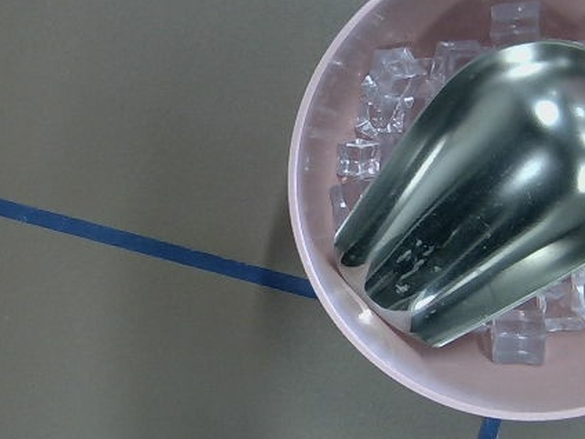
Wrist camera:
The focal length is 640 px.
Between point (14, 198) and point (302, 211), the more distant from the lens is point (14, 198).
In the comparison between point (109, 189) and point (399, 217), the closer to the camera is point (399, 217).
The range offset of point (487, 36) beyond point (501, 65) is 5.8 centimeters.
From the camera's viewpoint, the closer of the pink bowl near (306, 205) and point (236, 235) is the pink bowl near (306, 205).
